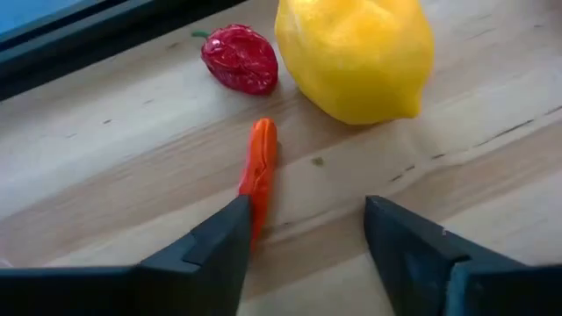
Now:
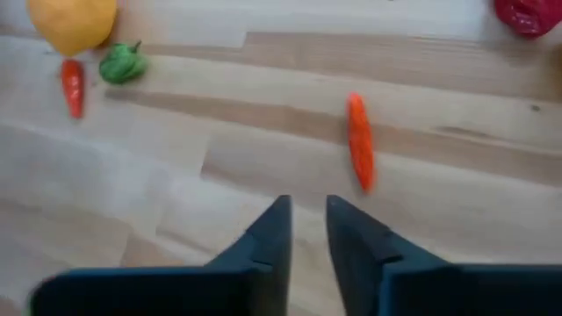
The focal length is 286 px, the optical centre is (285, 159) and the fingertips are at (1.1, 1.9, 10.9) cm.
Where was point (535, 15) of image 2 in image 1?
[251, 72]
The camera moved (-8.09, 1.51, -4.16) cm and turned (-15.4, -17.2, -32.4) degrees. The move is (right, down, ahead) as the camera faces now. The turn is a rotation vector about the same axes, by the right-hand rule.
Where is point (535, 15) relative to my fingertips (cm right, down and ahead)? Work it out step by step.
Same point in image 1: (251, 72)
Lens distortion: small
With the camera's turn undone = (251, 72) rotated by (15.4, 17.2, 32.4) degrees = (421, -3)
Disparity in x = 421 − 535 = -114 px
Pixels from centre = 421 − 285 = 136 px
Depth = (focal length × move right − pixels from centre × move ahead) / disparity = (286 × (-8.09) − 136 × (-4.16)) / (-114) = (-2313.74 − (-565.76)) / (-114) = -1747.98 / (-114) = 15.3 cm
Right of the camera ≈ 13.5 cm
Down from the camera ≈ -7.8 cm
Offset = (right, down, depth) − fingertips = (13.5, -7.8, 15.3) − (1.1, 1.9, 10.9) = (12.4, -9.7, 4.4) cm
Is that point where the fingertips would close? no
